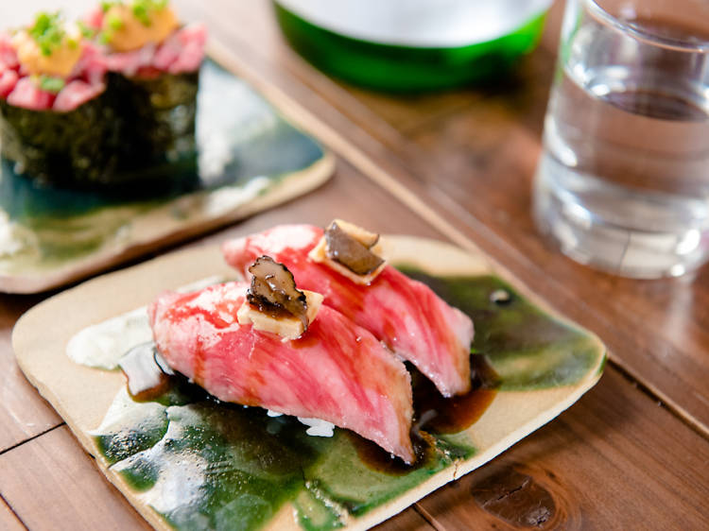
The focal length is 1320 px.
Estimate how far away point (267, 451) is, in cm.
33.1
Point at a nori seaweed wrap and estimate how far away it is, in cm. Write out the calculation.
Pixel: (157, 116)
Endpoints: (154, 77), (160, 162)
Span in pixels = √((160 − 154)² + (162 − 77)²) = 85 px
True span ≈ 2.7 cm
Distance = focal length × true span ÷ span in pixels = 1320 × 2.7 ÷ 85 = 41.9 cm
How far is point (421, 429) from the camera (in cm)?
33.9
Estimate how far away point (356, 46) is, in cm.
45.5
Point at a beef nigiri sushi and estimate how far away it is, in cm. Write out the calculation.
Pixel: (286, 356)
Endpoints: (154, 301), (411, 409)
Span in pixels = √((411 − 154)² + (409 − 301)²) = 279 px
True span ≈ 7.0 cm
Distance = focal length × true span ÷ span in pixels = 1320 × 7.0 ÷ 279 = 33.1 cm
